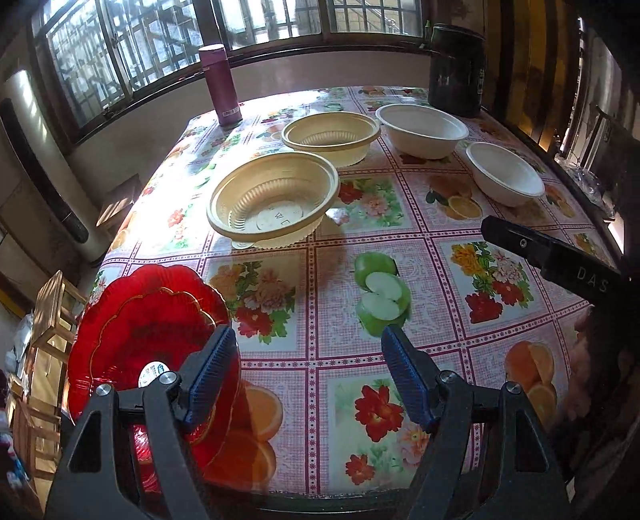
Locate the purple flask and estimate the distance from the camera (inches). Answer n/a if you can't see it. (221,86), 18 inches
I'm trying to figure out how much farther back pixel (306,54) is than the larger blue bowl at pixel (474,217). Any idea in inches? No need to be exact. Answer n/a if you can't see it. n/a
